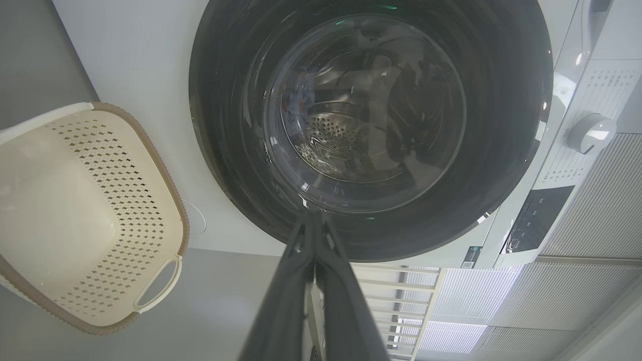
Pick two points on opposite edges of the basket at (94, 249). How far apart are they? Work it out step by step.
Physical size ≈ 28.1 cm
Edges: (94, 103), (94, 334)
Apparent size = 334 - 103 = 231 px
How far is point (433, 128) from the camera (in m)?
0.331
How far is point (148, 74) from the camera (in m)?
0.342
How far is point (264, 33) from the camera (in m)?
0.276
